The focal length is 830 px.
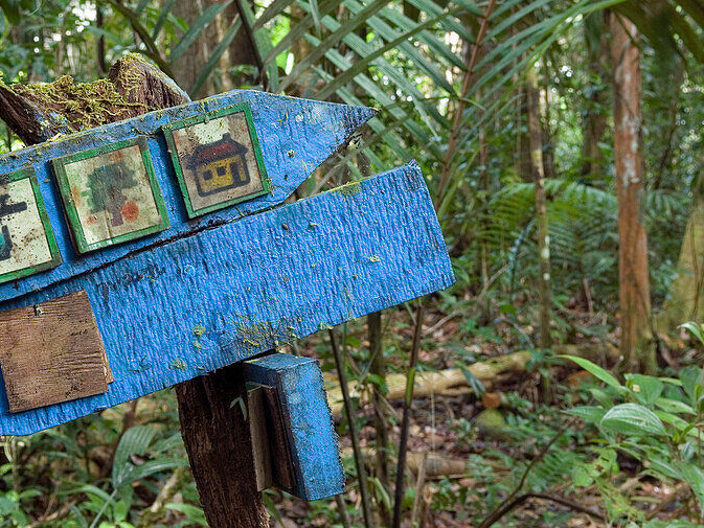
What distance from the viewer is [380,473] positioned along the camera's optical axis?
97.3 inches

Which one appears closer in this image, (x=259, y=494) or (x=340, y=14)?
(x=259, y=494)

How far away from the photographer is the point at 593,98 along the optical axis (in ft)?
19.5

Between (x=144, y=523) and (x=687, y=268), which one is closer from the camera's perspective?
(x=144, y=523)

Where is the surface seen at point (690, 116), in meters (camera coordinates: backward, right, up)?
(-5.83, 2.34, 1.02)

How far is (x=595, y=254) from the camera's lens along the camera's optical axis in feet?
15.7

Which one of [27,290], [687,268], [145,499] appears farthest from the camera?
[687,268]

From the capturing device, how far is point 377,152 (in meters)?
2.21

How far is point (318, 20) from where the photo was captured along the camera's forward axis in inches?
46.6

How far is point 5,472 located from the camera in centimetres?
279

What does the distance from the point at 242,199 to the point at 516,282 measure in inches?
166

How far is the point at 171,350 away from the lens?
89cm

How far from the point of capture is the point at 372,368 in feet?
7.99

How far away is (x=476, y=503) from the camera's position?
2814 mm

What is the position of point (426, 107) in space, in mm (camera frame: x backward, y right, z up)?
(-1692, 151, 321)

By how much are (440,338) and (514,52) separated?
337 cm

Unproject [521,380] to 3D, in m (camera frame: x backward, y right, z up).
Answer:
(-4.29, 0.86, -0.59)

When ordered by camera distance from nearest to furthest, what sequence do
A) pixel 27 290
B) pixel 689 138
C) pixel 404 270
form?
pixel 27 290 < pixel 404 270 < pixel 689 138

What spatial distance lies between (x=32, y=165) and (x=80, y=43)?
2.27 metres

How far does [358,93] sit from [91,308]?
207cm

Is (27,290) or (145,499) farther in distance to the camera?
(145,499)

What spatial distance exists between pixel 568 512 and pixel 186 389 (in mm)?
1916

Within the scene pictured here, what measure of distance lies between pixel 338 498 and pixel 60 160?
1167 mm
